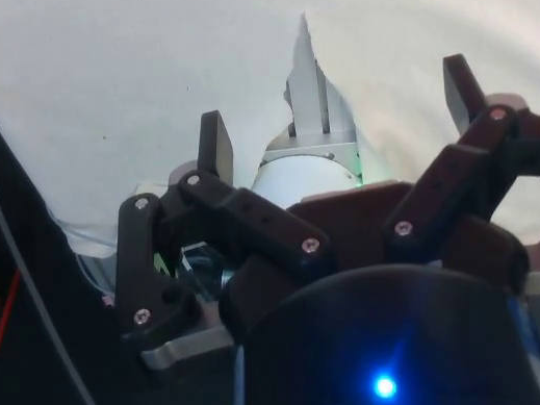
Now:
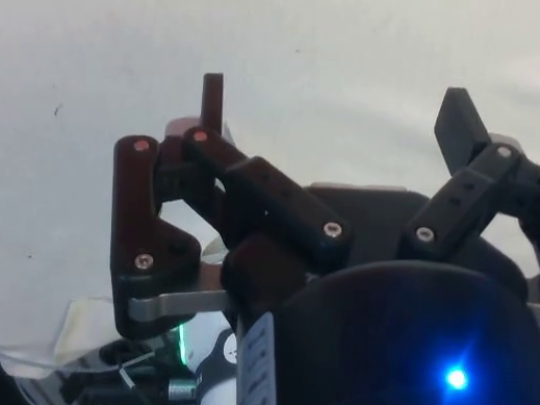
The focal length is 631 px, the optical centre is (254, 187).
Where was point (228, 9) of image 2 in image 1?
out of view
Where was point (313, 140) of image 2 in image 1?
[388, 38]
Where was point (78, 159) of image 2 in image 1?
[158, 42]
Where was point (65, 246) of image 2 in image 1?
[137, 129]
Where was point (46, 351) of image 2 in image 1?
[112, 231]
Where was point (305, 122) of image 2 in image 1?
[382, 18]
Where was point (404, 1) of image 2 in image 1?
out of view
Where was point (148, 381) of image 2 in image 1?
[202, 269]
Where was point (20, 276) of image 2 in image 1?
[93, 155]
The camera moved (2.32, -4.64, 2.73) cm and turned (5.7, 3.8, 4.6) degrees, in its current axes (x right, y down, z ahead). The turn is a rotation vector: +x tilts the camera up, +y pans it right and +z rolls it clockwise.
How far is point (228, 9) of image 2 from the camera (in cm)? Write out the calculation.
Same point in image 1: out of view, so can't triangulate
Depth ≈ 53.2 cm
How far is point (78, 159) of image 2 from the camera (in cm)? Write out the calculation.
Same point in image 1: (158, 42)
Lens distortion: small
Corrected for the turn = (158, 42) rotated by (-5.7, -3.8, -4.6) degrees = (108, 115)
Disparity in y = 115 − 159 = -44 px
Pixels from centre = 115 − 187 = -72 px
Depth = (focal length × move down − pixels from centre × move ahead) ÷ disparity = (631 × (-4.64) − (-72) × 2.73) ÷ (-44) = (-2927.84 − (-196.56)) ÷ (-44) = -2731.28 ÷ (-44) = 62.1 cm
